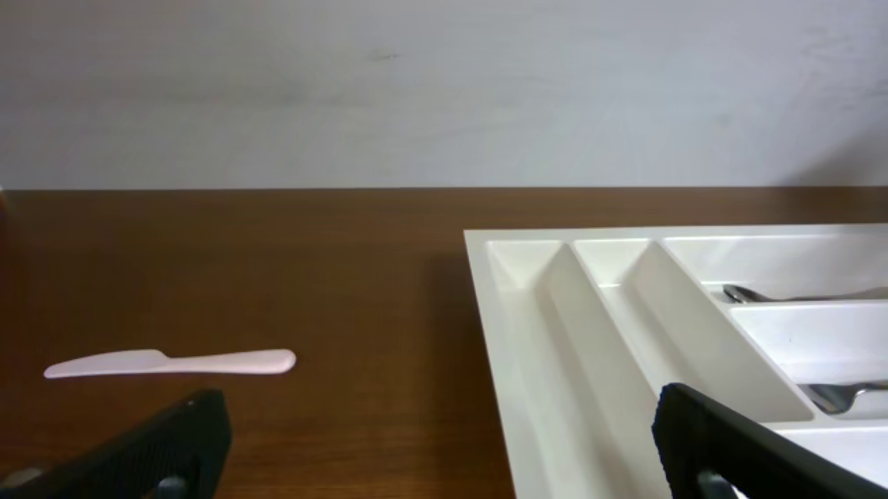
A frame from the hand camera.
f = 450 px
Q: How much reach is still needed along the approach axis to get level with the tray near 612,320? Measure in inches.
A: 7.5 in
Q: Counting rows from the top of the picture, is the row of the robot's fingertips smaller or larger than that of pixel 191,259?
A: larger
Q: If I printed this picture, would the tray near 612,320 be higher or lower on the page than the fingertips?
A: higher
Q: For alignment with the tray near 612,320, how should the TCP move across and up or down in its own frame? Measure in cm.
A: 11.7 cm to the right and 11.1 cm down
